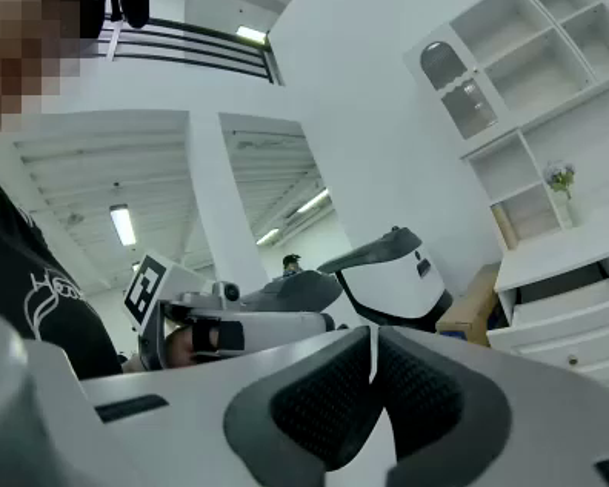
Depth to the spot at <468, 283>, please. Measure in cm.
About 121.7 centimeters.

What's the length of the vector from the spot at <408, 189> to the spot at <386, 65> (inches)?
About 36.0 inches.

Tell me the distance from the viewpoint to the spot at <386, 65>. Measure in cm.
About 124.8 centimeters.

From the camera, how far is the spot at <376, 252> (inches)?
About 42.5 inches.

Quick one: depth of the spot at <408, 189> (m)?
About 1.395 meters.

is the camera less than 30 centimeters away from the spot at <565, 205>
No.

